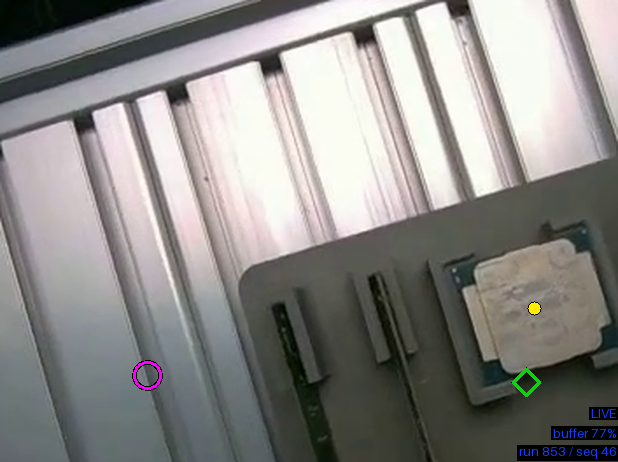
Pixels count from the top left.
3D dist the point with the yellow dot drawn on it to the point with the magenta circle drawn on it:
15.1 cm.
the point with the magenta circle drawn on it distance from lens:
27.4 cm.
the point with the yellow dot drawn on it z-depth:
24.1 cm.
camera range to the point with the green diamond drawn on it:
24.9 cm.
